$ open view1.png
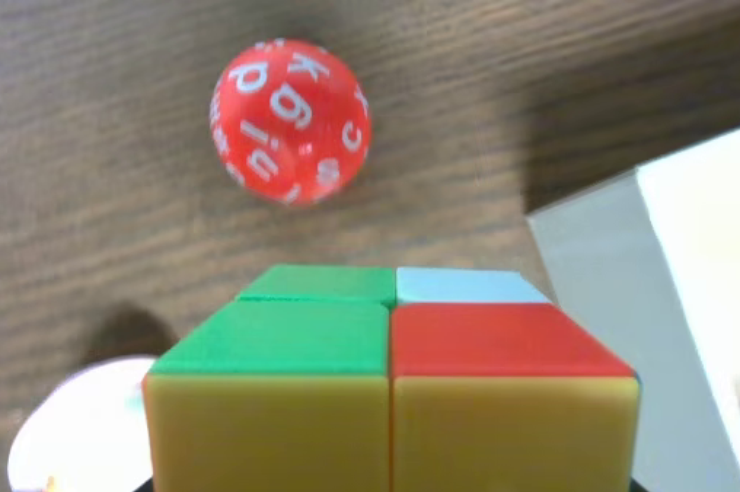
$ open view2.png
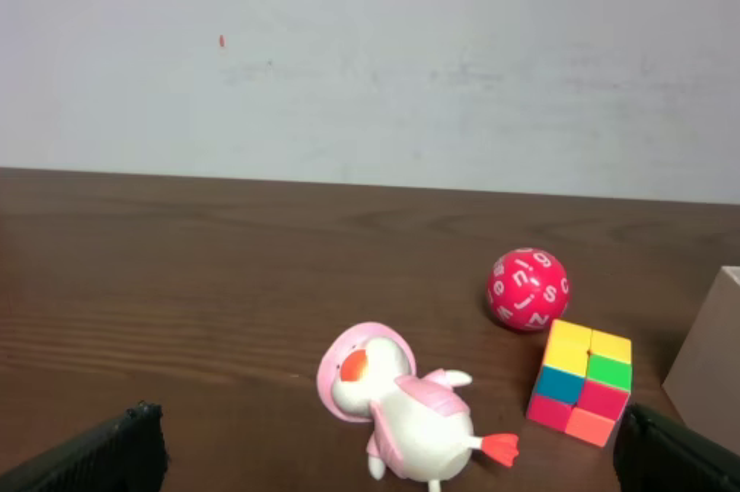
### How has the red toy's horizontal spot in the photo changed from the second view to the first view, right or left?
left

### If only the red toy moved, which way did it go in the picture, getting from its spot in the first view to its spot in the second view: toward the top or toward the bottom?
toward the bottom

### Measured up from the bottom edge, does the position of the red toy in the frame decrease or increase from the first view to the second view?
decrease

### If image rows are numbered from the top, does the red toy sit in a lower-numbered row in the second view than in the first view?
no

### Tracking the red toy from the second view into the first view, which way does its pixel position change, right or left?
left

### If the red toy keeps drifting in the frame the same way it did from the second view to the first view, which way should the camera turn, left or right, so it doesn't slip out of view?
left

